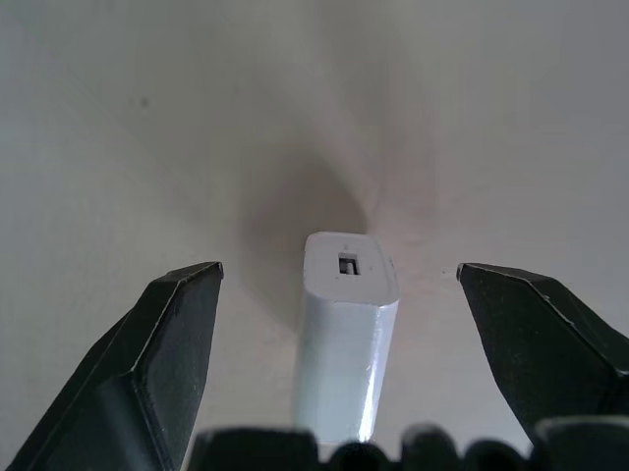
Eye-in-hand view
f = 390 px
Input: How much more distant from the viewpoint is pixel (230, 113) than the white charger at (345, 334)?
[A] 2 centimetres
[B] 4 centimetres
Output: [A]
Input: Is pixel (163, 410) nearer the camera than pixel (482, 287) is?
[A] No
[B] Yes
Output: [B]
Input: the depth at pixel (152, 444)?
[A] 3 centimetres
[B] 6 centimetres
Output: [B]
Input: Estimate the distance between the camera and pixel (284, 206).
[A] 6 centimetres
[B] 3 centimetres
[C] 12 centimetres
Output: [C]
Input: How far away does pixel (403, 200) sit from the point where this was shot?
[A] 20 centimetres
[B] 12 centimetres
[C] 7 centimetres
[D] 4 centimetres
Output: [B]
